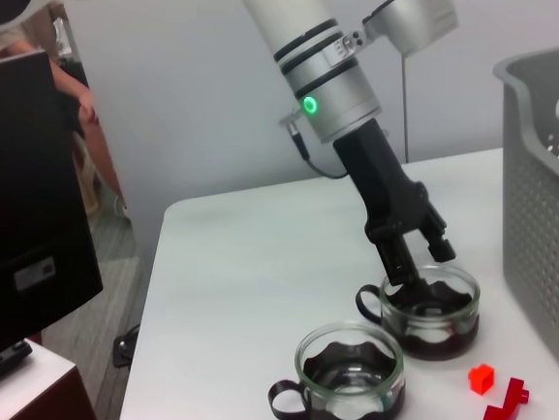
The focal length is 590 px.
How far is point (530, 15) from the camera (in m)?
0.717
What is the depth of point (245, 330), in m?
0.531
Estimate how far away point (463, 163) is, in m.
0.741
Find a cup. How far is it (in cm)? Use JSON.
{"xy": [365, 379], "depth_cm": 44.2}
